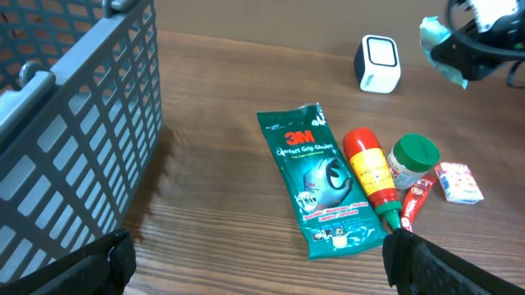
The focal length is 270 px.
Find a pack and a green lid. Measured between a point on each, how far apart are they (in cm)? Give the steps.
Pack: at (341, 228), depth ≈ 39.0 cm
Green lid: at (416, 152), depth ≈ 42.5 cm
Difference across the image ≈ 17.1 cm
Depth difference = 42.5 - 39.0 = 3.5 cm
Total distance = √(difference across the image² + depth difference²) = √(17.1² + 3.5²) = 17.5 cm
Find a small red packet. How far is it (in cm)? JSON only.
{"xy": [420, 189], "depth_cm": 46.8}
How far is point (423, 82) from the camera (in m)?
0.711
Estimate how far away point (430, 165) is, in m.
0.415
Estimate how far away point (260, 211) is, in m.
0.417
